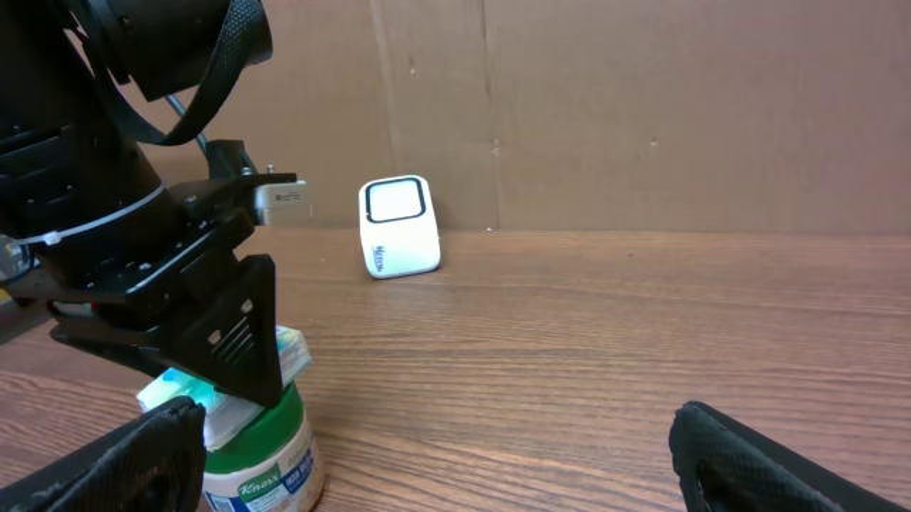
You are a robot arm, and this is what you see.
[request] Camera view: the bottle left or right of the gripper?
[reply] left
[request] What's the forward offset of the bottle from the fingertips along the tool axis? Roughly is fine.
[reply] ~4 inches
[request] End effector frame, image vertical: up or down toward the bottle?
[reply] down
